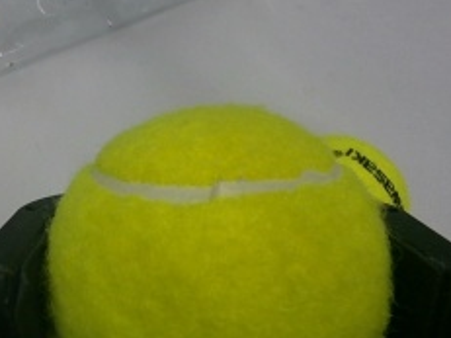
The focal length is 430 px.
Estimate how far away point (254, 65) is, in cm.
25.8
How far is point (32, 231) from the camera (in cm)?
8.2
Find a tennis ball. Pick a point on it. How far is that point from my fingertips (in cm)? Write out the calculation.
Where the fingertips would meet: pixel (204, 231), depth ≈ 11.2 cm
Tennis ball: pixel (219, 253), depth ≈ 6.3 cm
Ahead = object depth - fingertip depth = 6.3 - 11.2 = -4.9 cm
Right of the fingertips ≈ -0.2 cm
Down from the fingertips ≈ 0.0 cm
Total distance = √(ahead² + right² + down²) = √((-4.9)² + (-0.2)² + 0.0²) = 4.9 cm
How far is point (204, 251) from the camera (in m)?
0.063
